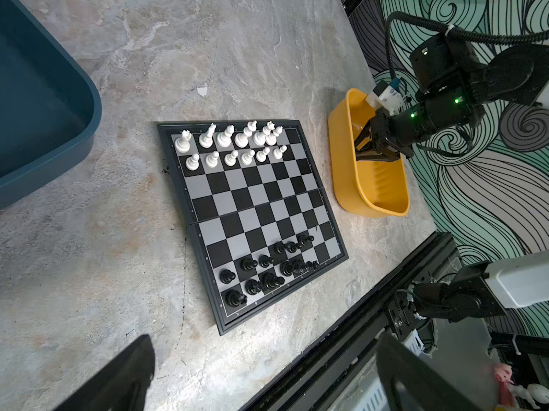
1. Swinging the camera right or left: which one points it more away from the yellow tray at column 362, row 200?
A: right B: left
B
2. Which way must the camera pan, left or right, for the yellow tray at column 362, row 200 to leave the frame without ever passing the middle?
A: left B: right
A
